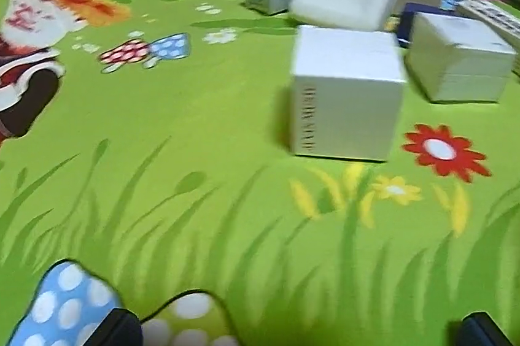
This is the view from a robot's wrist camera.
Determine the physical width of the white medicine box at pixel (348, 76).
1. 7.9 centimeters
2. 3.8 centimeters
2

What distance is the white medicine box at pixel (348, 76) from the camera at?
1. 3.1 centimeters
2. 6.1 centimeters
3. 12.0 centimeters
3

